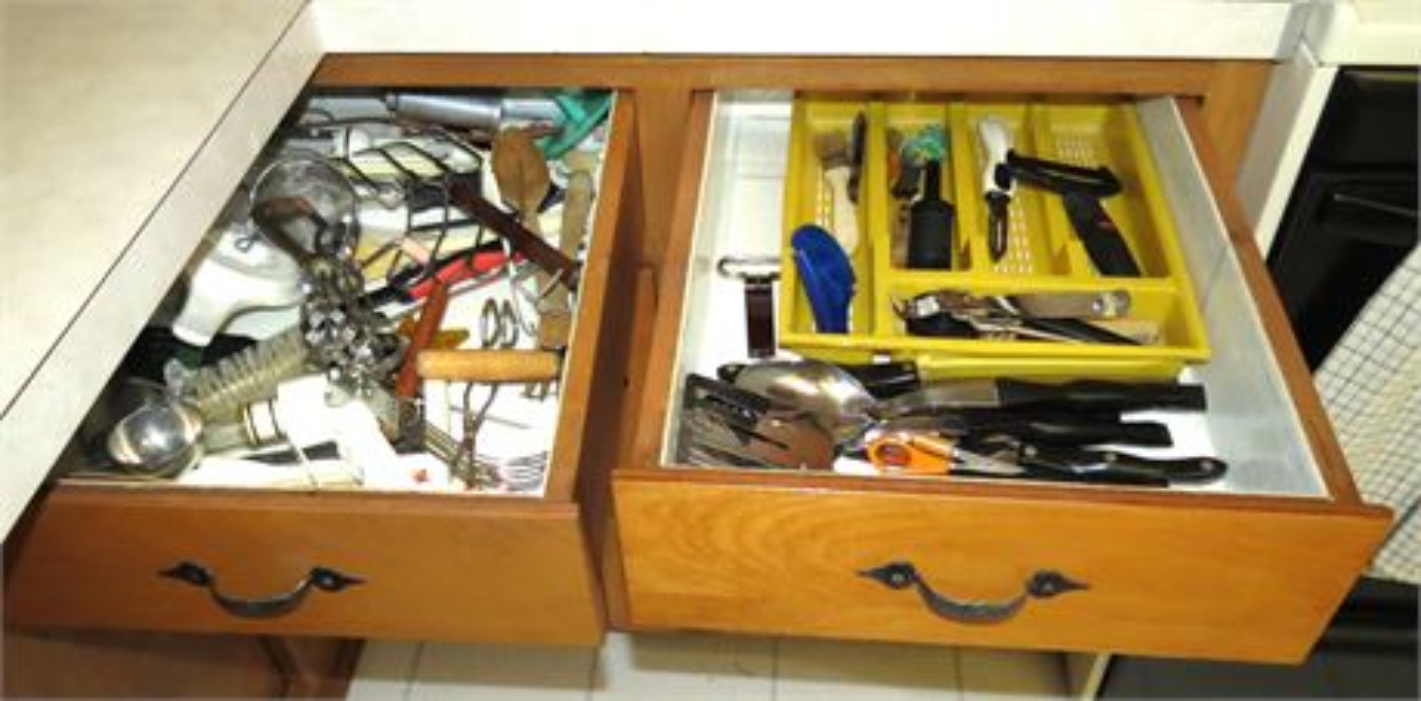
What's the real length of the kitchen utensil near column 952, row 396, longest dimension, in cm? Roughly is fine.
32 cm

